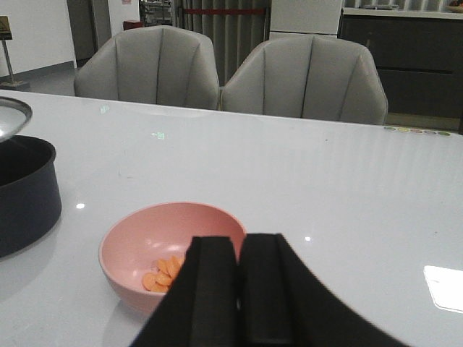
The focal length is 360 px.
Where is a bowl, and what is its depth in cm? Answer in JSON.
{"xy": [156, 231], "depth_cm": 40.1}
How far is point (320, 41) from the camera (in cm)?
111.9
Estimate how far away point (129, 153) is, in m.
0.652
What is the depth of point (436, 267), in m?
0.394
